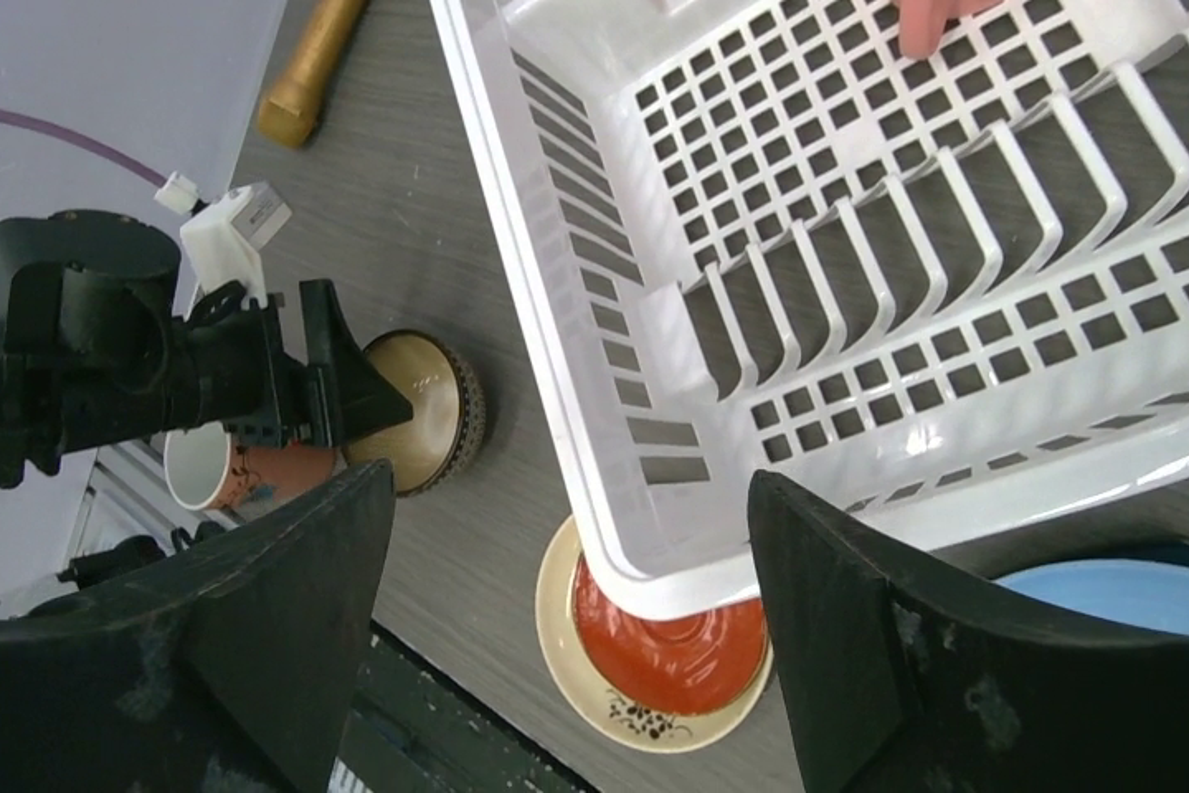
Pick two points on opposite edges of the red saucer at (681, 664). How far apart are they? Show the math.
True size ~ 11.2 cm
Edge pixels: (575, 622), (759, 668)
Apparent size = sqrt((759 - 575)**2 + (668 - 622)**2) = 190 px
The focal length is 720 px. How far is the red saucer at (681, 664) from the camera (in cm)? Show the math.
Distance from the camera = focal length * true size / apparent size = 720 * 11.2 / 190 = 42.4 cm
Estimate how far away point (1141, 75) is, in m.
0.326
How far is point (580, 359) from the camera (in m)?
0.322
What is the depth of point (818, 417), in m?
0.384
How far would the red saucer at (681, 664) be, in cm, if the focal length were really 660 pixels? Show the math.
Distance from the camera = focal length * true size / apparent size = 660 * 11.2 / 190 = 38.9 cm
